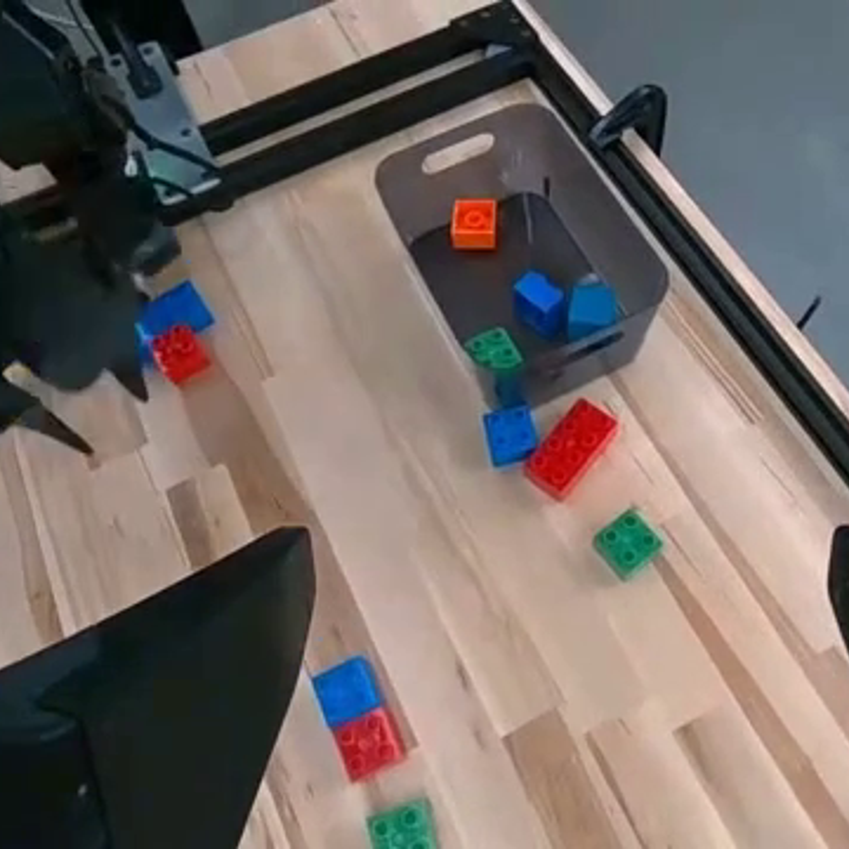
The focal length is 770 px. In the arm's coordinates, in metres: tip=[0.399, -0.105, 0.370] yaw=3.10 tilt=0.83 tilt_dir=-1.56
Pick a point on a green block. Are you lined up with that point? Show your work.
Green block: pixel (626, 541)
Where the gripper would land, going straight down: (568, 755)
Gap right in the picture ≈ 0.040 m
Gap up in the picture ≈ 0.122 m
Picture right, in the arm's axes = (cos(yaw), sin(yaw)) = (cos(3.10), sin(3.10)) = (-0.999, 0.042)
Picture up, in the arm's axes = (-sin(yaw), cos(yaw)) = (-0.042, -0.999)
Move = gap right × picture right + gap up × picture up = 0.040 × (-0.999, 0.042) + 0.122 × (-0.042, -0.999) = (-0.045, -0.120) m
Goal = tip + move = (0.399, -0.105) + (-0.045, -0.120) = (0.354, -0.225) m
Distance to move = √((-0.045)² + (-0.120)²) = 0.128 m
Lined up (within 0.02 m)? 0.128 ≥ 0.02, so no
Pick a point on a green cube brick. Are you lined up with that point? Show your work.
Green cube brick: pixel (501, 354)
Where the gripper would land, going straight down: (568, 755)
Gap right in the picture ≈ -0.039 m
Gap up in the picture ≈ 0.257 m
Picture right, in the arm's axes = (cos(yaw), sin(yaw)) = (cos(3.10), sin(3.10)) = (-0.999, 0.042)
Picture up, in the arm's axes = (-sin(yaw), cos(yaw)) = (-0.042, -0.999)
Move = gap right × picture right + gap up × picture up = -0.039 × (-0.999, 0.042) + 0.257 × (-0.042, -0.999) = (0.028, -0.258) m
Goal = tip + move = (0.399, -0.105) + (0.028, -0.258) = (0.427, -0.363) m
Distance to move = √(0.028² + (-0.258)²) = 0.260 m
Lined up (within 0.02 m)? 0.260 ≥ 0.02, so no
